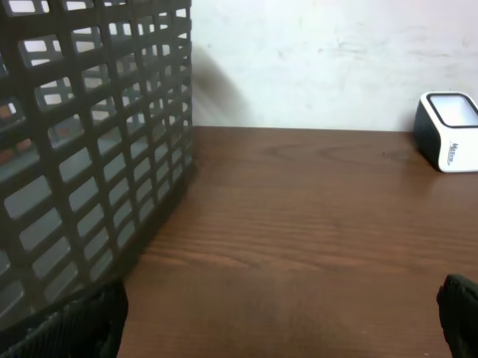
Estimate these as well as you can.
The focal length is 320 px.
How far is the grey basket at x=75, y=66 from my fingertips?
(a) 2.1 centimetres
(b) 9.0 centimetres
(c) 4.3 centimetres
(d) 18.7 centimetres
d
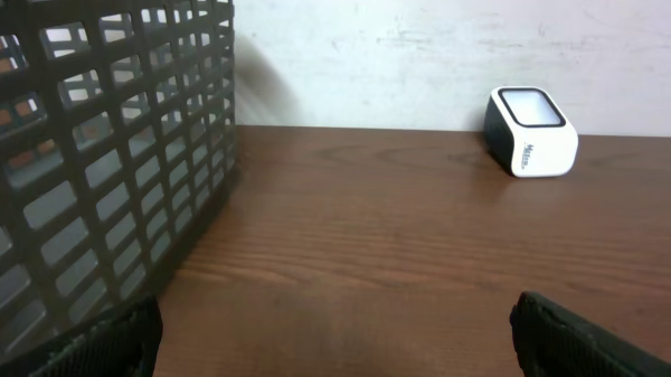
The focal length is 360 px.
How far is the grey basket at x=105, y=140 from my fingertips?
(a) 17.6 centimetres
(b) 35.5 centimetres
a
